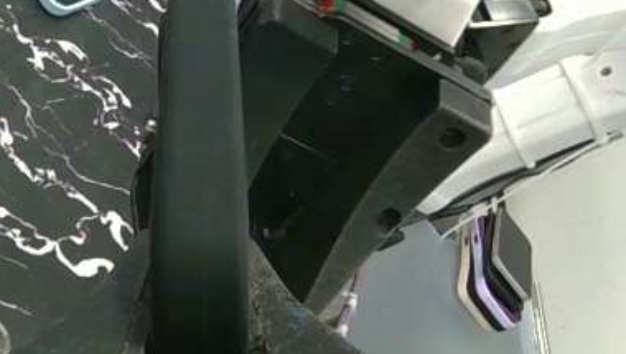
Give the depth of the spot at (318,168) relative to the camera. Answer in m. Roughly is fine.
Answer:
Around 0.24 m.
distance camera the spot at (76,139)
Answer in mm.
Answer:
Somewhere near 509 mm.
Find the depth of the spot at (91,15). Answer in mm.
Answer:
The depth is 583 mm.
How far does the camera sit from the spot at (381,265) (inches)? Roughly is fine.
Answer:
I'd say 31 in.
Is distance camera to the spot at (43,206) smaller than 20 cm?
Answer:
no
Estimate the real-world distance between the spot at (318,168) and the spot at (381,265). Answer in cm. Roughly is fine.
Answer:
Estimated: 55 cm.
